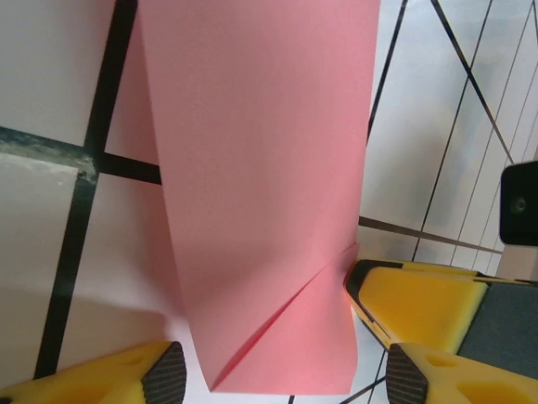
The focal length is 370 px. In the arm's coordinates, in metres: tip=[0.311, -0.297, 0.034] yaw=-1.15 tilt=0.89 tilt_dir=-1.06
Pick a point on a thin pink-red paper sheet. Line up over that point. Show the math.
Thin pink-red paper sheet: pixel (260, 83)
Going straight down, the gripper lands at: (226, 324)
Offset right in the image: about 0.016 m
Offset up in the image: about 0.065 m
Image right, in the arm's axes = (cos(yaw), sin(yaw)) = (cos(-1.15), sin(-1.15)) = (0.408, -0.913)
Image up, in the arm's axes = (-sin(yaw), cos(yaw)) = (0.913, 0.408)
Move = offset right * image right + offset up * image up = 0.016 * (0.408, -0.913) + 0.065 * (0.913, 0.408) = (0.066, 0.012) m
Goal = tip + move = (0.311, -0.297) + (0.066, 0.012) = (0.377, -0.285) m
Length of the move = sqrt(0.066^2 + 0.012^2) = 0.067 m
Lined up before the move (within 0.02 m)? 0.067 >= 0.02, so no
